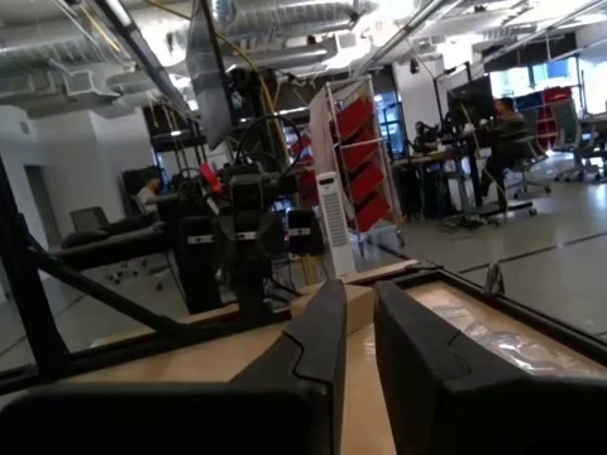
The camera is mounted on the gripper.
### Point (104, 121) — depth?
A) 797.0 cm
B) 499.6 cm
B

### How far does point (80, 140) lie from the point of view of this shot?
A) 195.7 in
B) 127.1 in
A

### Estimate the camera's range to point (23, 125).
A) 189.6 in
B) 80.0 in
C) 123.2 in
A

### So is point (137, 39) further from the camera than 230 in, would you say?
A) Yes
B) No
B

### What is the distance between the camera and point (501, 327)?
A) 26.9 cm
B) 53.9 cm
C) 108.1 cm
B

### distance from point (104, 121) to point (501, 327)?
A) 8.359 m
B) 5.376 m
B

